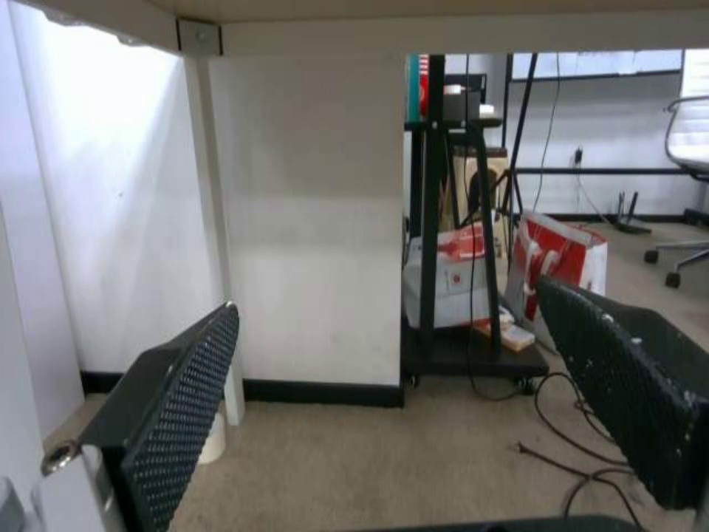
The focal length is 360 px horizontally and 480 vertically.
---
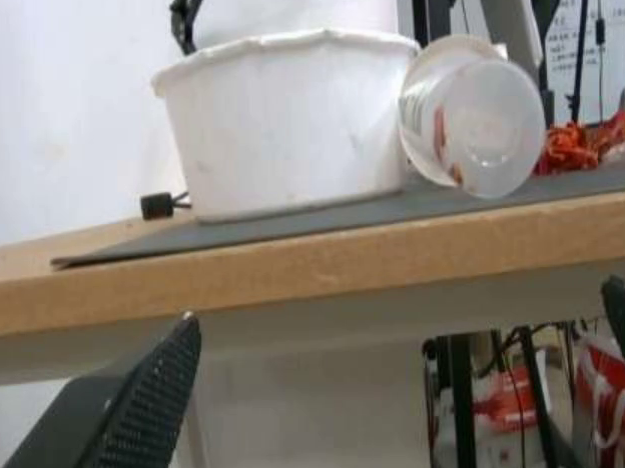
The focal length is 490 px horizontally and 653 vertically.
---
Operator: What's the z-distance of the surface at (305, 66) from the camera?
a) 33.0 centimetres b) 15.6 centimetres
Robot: a)
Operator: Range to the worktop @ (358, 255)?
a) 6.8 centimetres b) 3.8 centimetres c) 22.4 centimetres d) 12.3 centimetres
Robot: c)
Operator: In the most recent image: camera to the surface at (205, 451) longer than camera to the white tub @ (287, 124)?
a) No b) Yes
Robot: b)
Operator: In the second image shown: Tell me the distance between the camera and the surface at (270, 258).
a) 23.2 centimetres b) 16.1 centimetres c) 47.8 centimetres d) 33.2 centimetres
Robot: a)
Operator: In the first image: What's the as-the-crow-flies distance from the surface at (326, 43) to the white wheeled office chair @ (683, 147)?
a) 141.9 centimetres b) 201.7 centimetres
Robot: b)
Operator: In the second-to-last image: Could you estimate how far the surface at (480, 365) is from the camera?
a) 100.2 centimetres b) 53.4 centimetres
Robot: a)
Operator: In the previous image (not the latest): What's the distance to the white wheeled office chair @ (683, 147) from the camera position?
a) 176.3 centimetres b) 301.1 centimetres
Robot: a)
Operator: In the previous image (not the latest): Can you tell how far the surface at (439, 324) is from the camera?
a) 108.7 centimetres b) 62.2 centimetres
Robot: a)
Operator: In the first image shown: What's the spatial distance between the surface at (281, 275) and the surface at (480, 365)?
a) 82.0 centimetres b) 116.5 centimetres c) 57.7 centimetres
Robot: c)
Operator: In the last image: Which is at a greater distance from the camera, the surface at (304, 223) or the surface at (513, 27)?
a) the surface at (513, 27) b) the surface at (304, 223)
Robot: a)
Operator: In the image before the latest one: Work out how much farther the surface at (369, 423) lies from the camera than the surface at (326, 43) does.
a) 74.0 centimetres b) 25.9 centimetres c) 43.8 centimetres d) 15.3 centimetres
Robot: b)
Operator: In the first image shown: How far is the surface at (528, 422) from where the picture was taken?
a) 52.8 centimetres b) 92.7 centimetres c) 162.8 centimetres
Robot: b)
